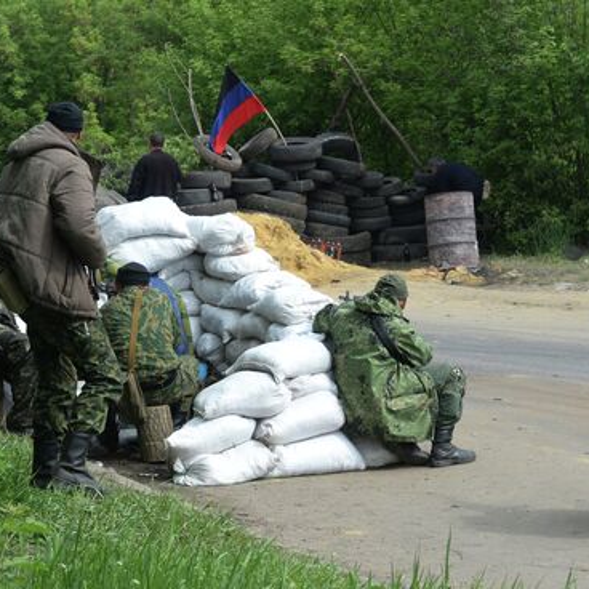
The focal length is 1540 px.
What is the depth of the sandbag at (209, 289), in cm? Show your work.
Endpoints: (192, 274), (231, 287)
True span ≈ 30.2 cm
Span in the image = √((231 − 192)² + (287 − 274)²) = 41 px
Depth = focal length × true span ÷ span in the image = 1540 × 30.2 ÷ 41 = 1134.3 cm
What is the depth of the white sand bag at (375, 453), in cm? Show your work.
Endpoints: (352, 440), (398, 461)
True span ≈ 31.1 cm
Span in the image = √((398 − 352)² + (461 − 440)²) = 51 px
Depth = focal length × true span ÷ span in the image = 1540 × 31.1 ÷ 51 = 939.1 cm
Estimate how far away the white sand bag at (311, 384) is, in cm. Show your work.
Endpoints: (288, 389), (334, 381)
True span ≈ 28.5 cm
Span in the image = √((334 − 288)² + (389 − 381)²) = 47 px
Depth = focal length × true span ÷ span in the image = 1540 × 28.5 ÷ 47 = 933.8 cm
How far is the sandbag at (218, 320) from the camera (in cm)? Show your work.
Endpoints: (199, 313), (236, 327)
True span ≈ 28.7 cm
Span in the image = √((236 − 199)² + (327 − 313)²) = 40 px
Depth = focal length × true span ÷ span in the image = 1540 × 28.7 ÷ 40 = 1105.0 cm
